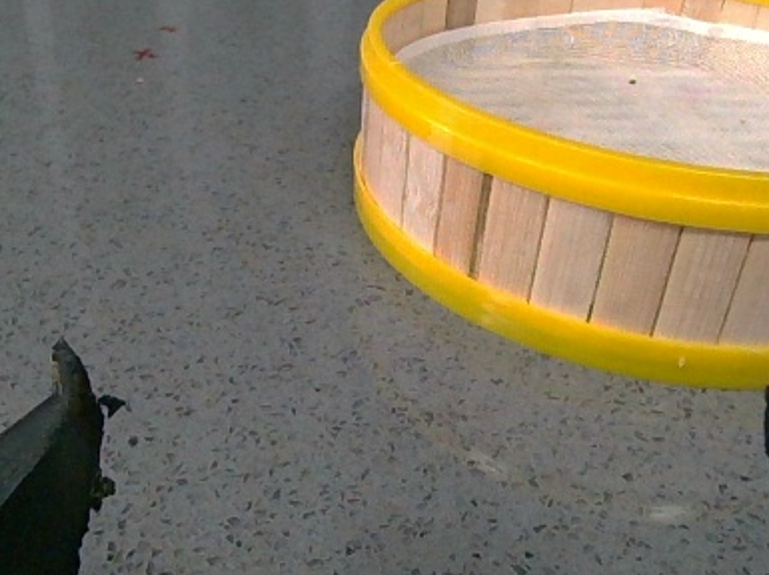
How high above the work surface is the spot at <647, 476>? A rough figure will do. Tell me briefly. Its height is 0 cm.
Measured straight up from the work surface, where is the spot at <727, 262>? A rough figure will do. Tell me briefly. Its height is 4 cm.
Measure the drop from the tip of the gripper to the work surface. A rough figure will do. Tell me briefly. I'd estimate 8 cm.
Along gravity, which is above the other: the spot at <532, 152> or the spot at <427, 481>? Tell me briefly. It's the spot at <532, 152>.
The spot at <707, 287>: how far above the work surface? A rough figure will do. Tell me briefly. Its height is 3 cm.
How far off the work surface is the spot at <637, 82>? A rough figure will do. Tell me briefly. Its height is 3 cm.
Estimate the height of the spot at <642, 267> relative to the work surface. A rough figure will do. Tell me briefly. Its height is 4 cm.
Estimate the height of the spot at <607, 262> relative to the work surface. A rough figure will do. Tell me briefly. Its height is 4 cm.
